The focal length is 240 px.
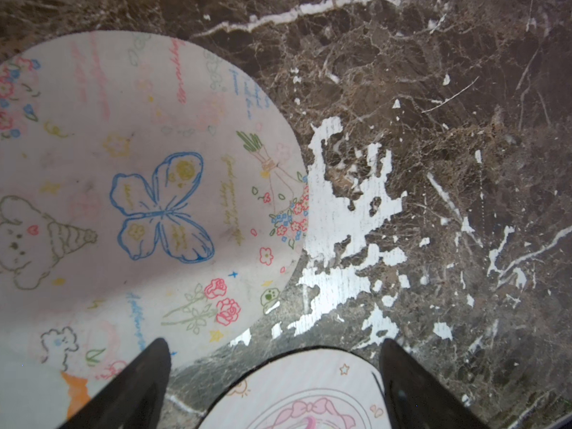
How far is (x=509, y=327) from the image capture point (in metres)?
0.255

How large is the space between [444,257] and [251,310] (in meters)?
0.169

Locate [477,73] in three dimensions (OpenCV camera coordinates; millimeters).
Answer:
(156, -109, 205)

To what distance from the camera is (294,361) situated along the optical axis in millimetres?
169

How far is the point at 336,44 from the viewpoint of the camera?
0.522 feet

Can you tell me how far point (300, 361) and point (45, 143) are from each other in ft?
0.617

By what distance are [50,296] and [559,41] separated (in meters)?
0.434

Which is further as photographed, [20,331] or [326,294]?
[326,294]

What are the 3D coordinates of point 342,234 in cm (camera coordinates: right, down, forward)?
(3.9, 1.3, 17.5)

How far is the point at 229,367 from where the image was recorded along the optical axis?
0.510 ft

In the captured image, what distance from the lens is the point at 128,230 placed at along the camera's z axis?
0.124m

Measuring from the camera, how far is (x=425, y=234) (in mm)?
203

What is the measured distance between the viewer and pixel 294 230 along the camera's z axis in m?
0.159

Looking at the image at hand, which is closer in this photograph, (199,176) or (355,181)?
(199,176)

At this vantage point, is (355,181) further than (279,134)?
Yes

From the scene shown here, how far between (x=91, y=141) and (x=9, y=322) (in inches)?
3.53

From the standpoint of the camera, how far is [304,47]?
15.2 centimetres
